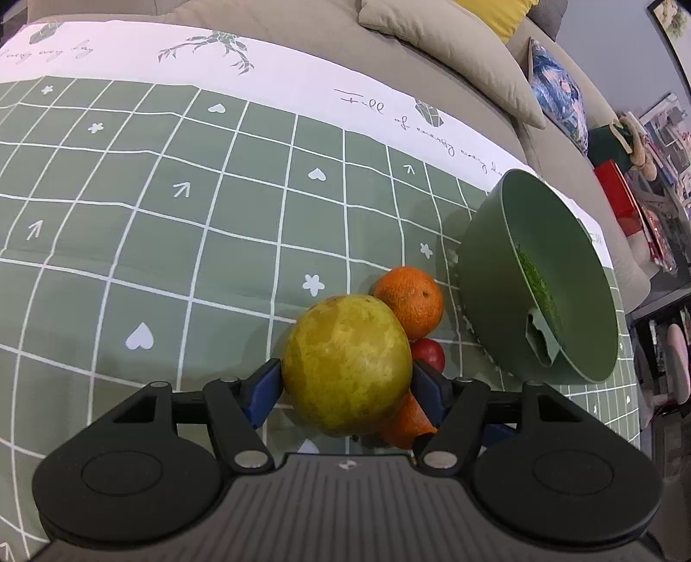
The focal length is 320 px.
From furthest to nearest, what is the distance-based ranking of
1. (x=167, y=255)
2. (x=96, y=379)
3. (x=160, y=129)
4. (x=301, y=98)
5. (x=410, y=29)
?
(x=410, y=29)
(x=301, y=98)
(x=160, y=129)
(x=167, y=255)
(x=96, y=379)

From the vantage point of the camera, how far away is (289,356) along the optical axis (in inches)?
5.23

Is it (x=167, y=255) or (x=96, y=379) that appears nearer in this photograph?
(x=96, y=379)

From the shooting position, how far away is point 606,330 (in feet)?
0.793

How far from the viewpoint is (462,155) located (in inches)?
14.72

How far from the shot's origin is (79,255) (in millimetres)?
136

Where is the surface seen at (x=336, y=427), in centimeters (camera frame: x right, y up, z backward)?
(-0.5, -5.7, -12.5)

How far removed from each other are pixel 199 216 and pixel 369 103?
0.251 meters

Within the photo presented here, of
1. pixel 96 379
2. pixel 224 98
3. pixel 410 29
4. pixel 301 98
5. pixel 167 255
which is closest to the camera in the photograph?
pixel 96 379

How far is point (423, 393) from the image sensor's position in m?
0.121

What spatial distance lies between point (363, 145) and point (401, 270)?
0.152 metres

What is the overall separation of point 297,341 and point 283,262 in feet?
0.254

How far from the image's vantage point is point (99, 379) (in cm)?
12.2

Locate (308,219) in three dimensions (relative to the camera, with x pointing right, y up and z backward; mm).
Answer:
(-27, 48, -219)

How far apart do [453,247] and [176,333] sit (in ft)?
0.761

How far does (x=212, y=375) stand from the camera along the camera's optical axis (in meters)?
0.154

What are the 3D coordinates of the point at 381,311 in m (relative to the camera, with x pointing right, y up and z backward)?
(0.015, -0.009, -0.140)

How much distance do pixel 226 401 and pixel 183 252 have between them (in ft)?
0.375

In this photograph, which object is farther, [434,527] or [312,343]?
[312,343]

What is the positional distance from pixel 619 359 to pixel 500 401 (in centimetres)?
53.0

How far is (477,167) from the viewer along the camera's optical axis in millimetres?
378

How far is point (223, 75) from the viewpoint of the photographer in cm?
24.8

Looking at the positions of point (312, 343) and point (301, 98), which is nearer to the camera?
point (312, 343)
